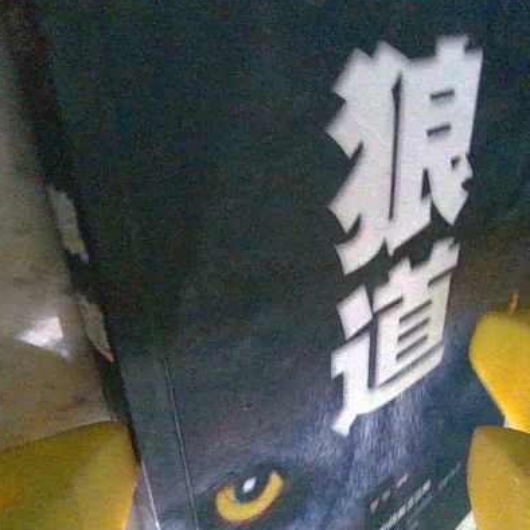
How far would my fingertips travel in a straight line to get to the dark wolf-face book? Answer in cm. A rough figure will do. Just the number.
6
